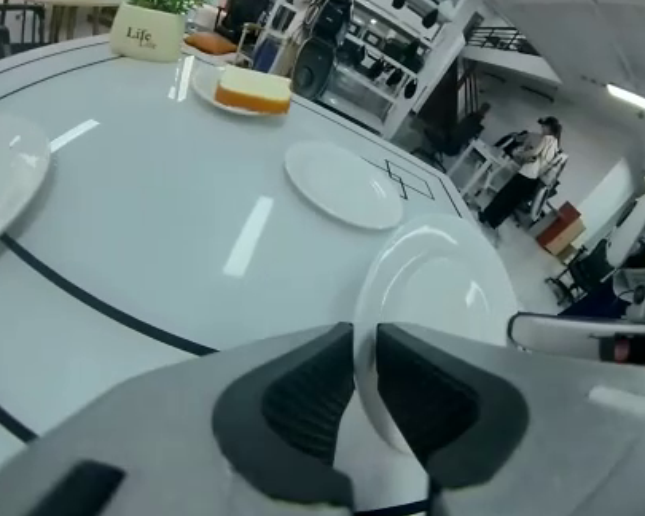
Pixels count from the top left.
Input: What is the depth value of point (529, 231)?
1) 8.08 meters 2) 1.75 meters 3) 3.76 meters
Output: 3
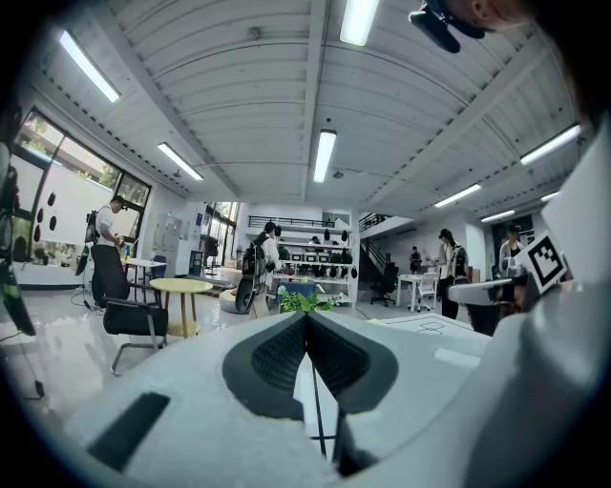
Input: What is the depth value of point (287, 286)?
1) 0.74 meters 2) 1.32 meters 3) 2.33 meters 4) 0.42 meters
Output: 3
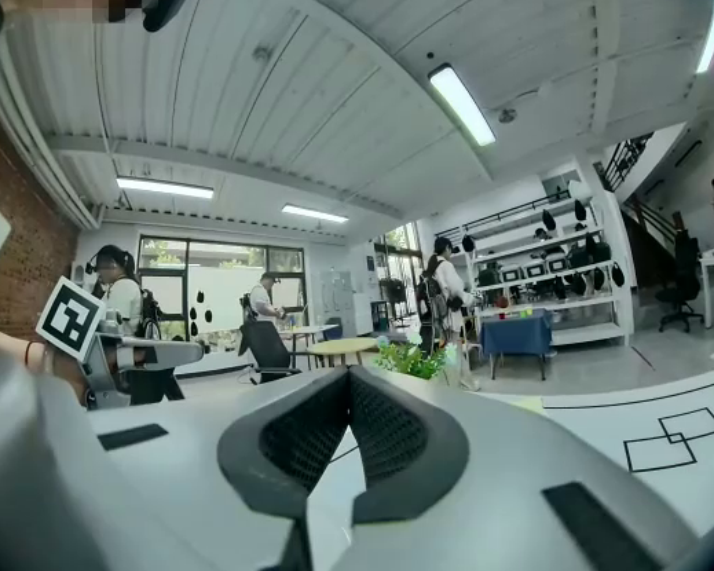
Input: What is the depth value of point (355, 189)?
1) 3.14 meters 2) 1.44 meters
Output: 1
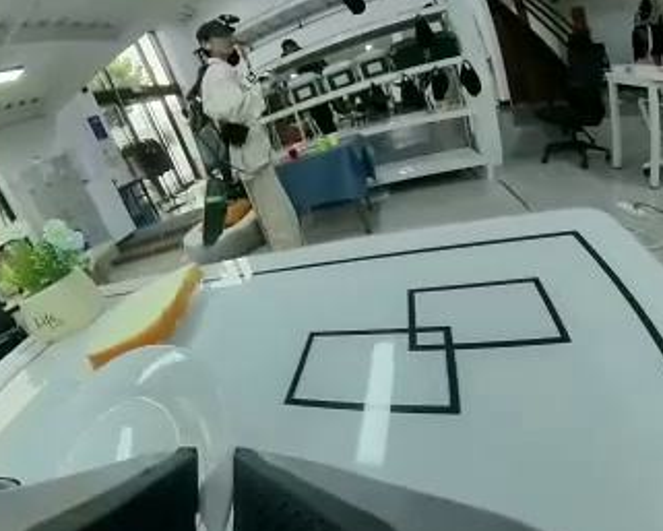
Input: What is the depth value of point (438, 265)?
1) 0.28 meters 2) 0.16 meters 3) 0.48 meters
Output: 1
